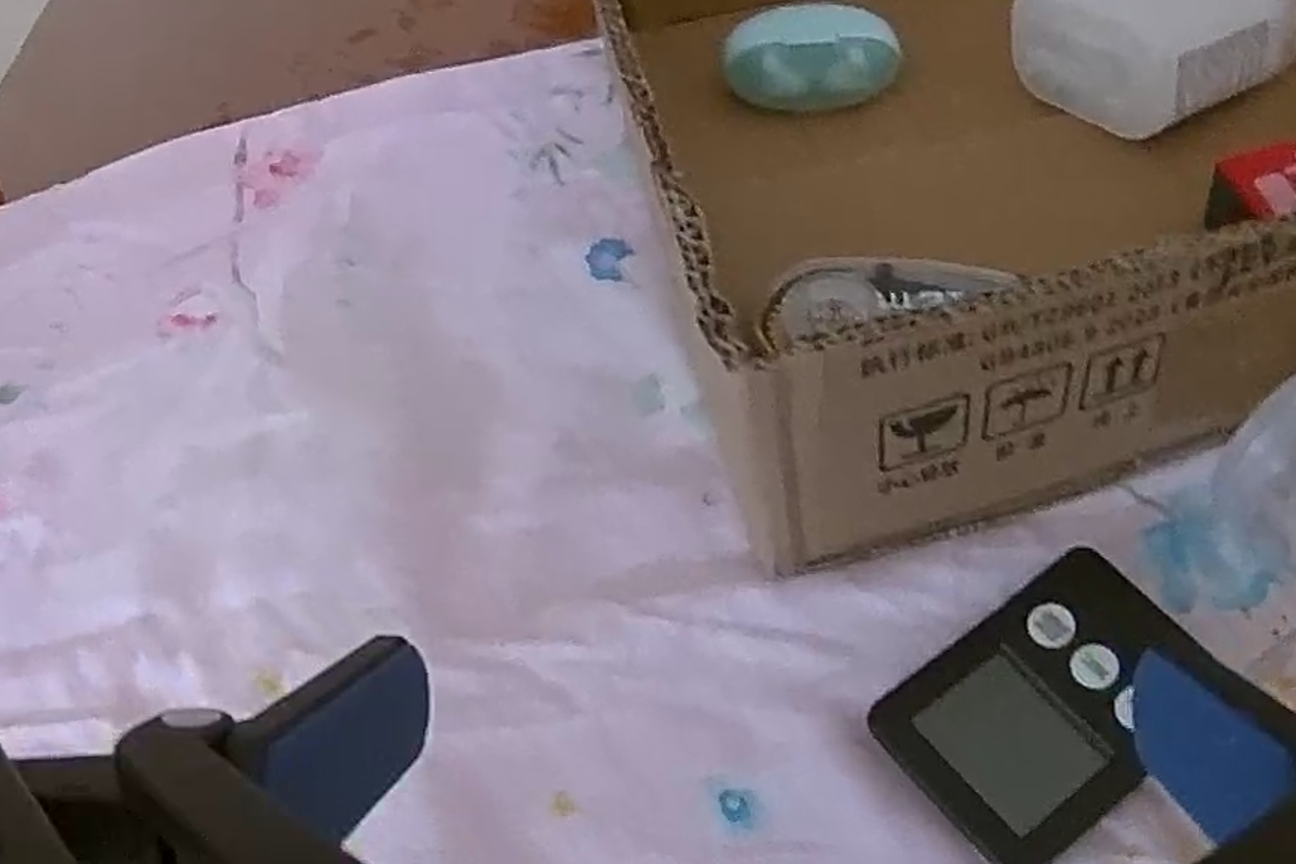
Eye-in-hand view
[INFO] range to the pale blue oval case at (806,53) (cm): 34.7
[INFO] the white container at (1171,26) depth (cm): 31.0
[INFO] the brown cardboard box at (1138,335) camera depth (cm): 23.0
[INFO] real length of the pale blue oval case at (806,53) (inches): 2.3
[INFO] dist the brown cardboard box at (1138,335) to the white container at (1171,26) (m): 0.133
